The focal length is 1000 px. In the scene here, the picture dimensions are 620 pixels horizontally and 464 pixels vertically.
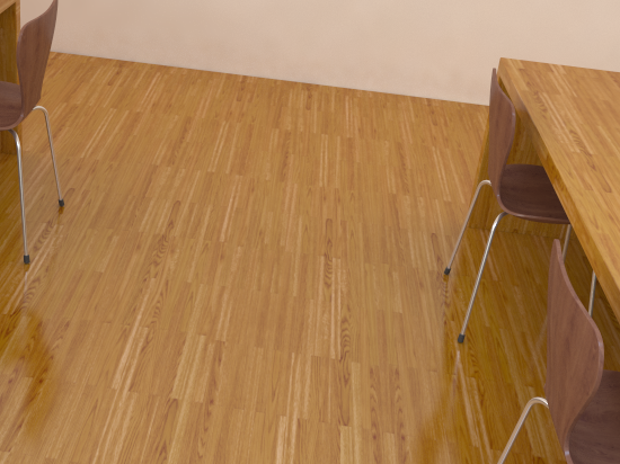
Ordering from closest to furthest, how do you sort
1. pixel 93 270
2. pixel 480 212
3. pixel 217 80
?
1. pixel 93 270
2. pixel 480 212
3. pixel 217 80

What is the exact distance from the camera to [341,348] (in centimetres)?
271

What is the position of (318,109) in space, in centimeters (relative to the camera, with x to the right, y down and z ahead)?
(4, -55, 449)

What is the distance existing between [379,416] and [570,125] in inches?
38.2

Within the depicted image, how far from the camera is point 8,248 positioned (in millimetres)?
2998

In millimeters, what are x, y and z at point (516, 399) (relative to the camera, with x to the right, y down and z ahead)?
(539, 436, 2589)

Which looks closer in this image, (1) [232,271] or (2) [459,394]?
(2) [459,394]

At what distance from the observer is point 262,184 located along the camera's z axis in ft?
12.0

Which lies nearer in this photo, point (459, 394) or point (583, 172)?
point (583, 172)

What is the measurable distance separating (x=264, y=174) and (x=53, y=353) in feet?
4.62

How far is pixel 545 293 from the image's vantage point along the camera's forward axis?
3.15 m

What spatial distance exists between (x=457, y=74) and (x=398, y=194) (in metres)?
1.28

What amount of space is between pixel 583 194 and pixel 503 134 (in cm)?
38

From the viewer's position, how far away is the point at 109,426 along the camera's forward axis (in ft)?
7.53

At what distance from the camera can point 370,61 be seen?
4.78 m

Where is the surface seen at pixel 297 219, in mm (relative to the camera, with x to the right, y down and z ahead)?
(-44, -44, 3423)

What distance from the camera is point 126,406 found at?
237cm

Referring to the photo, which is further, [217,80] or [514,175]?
[217,80]

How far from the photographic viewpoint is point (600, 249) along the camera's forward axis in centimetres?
203

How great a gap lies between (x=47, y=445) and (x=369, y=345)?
93cm

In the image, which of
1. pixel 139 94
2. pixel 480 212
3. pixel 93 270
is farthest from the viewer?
pixel 139 94

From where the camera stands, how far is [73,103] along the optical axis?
4.19 metres

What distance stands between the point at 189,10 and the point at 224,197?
1.52 m
